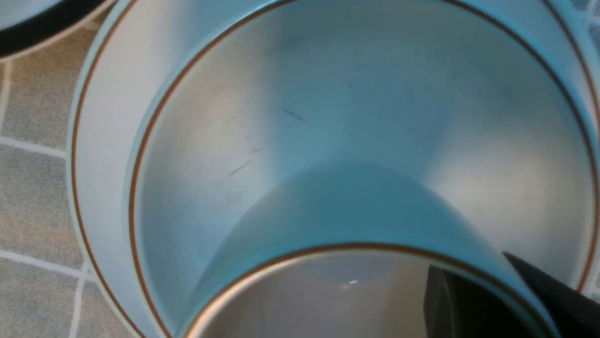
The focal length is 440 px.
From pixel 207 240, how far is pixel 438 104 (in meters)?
0.09

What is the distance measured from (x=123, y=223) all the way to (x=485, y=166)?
0.407ft

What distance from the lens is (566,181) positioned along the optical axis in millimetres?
152

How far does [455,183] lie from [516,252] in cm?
3.4

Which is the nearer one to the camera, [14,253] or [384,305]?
[384,305]

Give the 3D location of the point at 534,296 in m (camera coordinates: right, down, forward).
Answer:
(0.049, 0.027, 0.094)

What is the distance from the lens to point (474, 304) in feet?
0.30

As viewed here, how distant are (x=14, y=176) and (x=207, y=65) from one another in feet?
0.27

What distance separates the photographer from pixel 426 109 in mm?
151

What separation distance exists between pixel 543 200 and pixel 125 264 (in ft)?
0.47

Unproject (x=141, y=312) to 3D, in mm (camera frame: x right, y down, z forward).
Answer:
(-54, 49, 152)

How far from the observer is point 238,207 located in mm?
155

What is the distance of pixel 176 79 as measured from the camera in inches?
5.59

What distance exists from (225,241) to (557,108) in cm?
11.8

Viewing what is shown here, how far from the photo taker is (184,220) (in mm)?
153

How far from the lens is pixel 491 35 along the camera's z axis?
14.2cm

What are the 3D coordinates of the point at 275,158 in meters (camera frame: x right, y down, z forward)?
(-0.008, -0.004, 0.153)

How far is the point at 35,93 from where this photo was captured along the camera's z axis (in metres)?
0.15

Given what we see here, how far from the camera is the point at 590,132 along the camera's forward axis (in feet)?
0.49
